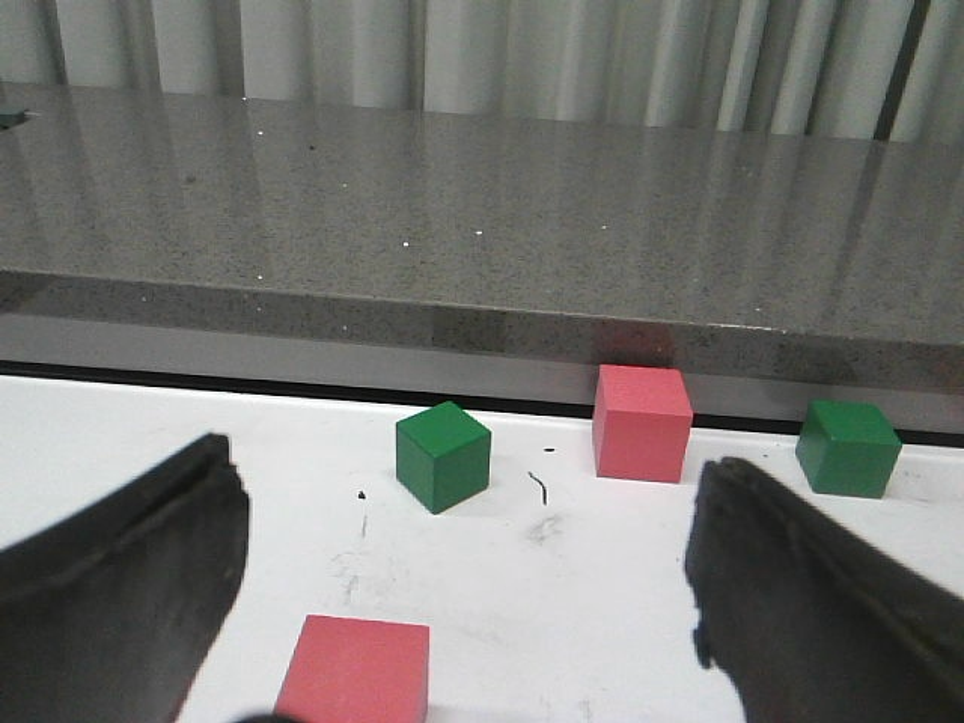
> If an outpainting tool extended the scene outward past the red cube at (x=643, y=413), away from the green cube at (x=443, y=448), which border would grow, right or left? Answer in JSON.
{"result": "right"}
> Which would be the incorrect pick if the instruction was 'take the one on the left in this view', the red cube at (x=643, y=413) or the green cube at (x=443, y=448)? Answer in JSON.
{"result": "the red cube"}
